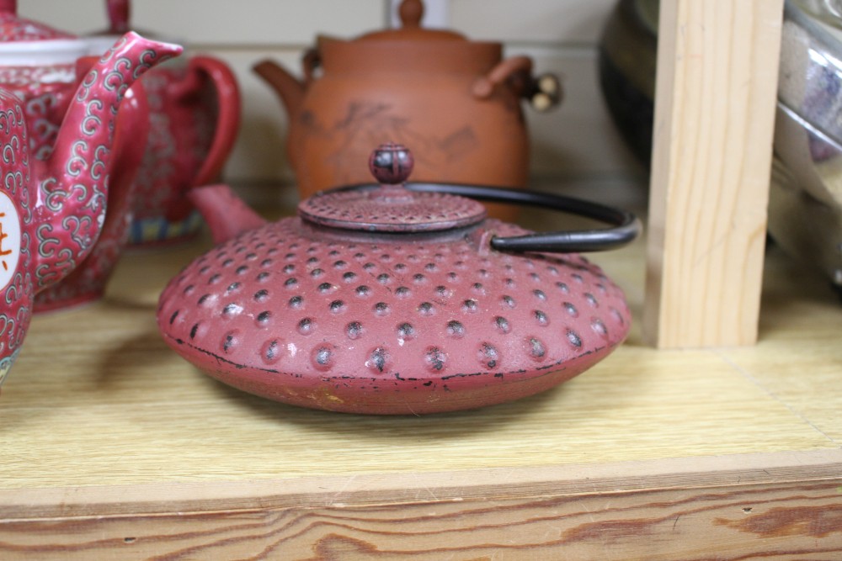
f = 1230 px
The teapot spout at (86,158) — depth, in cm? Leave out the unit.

45.0

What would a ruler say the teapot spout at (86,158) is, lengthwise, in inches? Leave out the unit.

3.9

